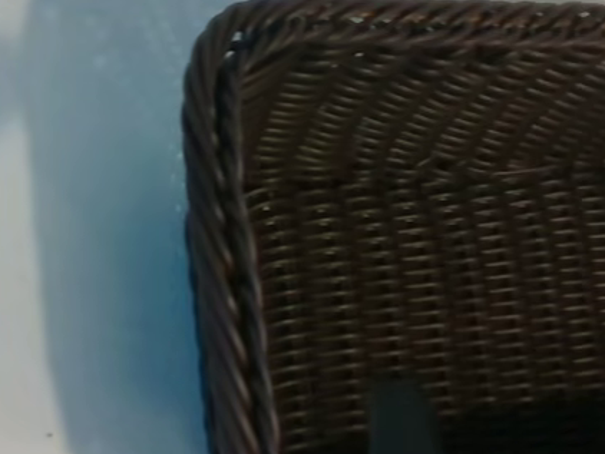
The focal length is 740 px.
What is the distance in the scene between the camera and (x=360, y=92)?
180 millimetres

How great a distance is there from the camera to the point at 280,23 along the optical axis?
154mm

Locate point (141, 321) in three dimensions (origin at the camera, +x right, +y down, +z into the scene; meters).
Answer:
(-0.043, 0.025, 0.197)

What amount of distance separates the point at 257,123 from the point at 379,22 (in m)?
0.04

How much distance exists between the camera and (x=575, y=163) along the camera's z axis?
238mm

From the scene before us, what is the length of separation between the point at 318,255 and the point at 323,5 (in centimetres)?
7.4

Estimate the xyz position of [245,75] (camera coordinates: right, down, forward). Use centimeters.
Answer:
(-1.2, -3.2, 15.6)

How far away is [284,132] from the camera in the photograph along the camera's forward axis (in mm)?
188

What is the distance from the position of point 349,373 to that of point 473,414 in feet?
0.13

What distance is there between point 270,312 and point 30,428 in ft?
0.22

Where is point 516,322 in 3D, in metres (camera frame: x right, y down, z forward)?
(0.064, 0.028, 0.227)

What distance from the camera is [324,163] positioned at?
0.20 metres

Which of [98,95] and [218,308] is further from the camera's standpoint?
[98,95]

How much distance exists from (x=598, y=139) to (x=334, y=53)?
0.11 metres

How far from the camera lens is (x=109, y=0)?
0.20 metres

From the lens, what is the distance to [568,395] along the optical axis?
231mm

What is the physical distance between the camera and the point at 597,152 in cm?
23.6

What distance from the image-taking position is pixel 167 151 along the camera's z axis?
0.666ft

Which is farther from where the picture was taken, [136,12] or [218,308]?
[136,12]

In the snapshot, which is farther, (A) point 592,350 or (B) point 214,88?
(A) point 592,350
